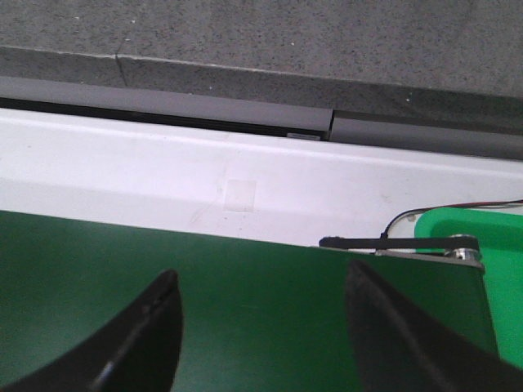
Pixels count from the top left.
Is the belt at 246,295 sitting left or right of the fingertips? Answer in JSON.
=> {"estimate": "left"}
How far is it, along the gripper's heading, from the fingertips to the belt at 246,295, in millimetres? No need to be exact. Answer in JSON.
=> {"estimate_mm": 138}
